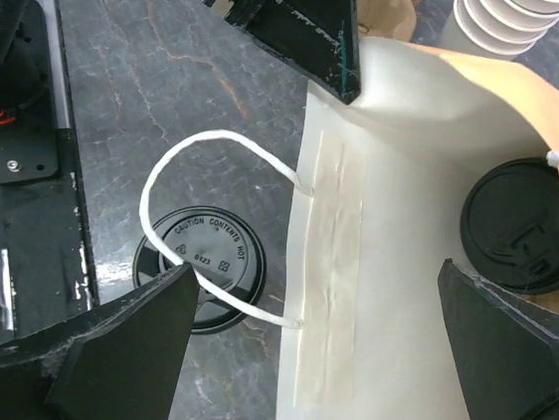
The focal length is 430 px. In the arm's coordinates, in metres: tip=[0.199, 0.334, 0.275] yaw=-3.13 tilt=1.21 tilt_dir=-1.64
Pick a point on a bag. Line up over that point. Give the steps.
Bag: at (393, 130)
Going straight down, the gripper lands at: (286, 309)
Gap right in the picture ≈ 0.062 m
Gap up in the picture ≈ 0.108 m
Picture right, in the arm's axes = (cos(yaw), sin(yaw)) = (cos(-3.13), sin(-3.13)) = (-1.000, -0.012)
Picture up, in the arm's axes = (-sin(yaw), cos(yaw)) = (0.012, -1.000)
Move = gap right × picture right + gap up × picture up = 0.062 × (-1.000, -0.012) + 0.108 × (0.012, -1.000) = (-0.061, -0.109) m
Goal = tip + move = (0.199, 0.334) + (-0.061, -0.109) = (0.138, 0.225) m
Distance to move = √((-0.061)² + (-0.109)²) = 0.125 m
Already lined up (within 0.02 m)? 0.125 ≥ 0.02, so no
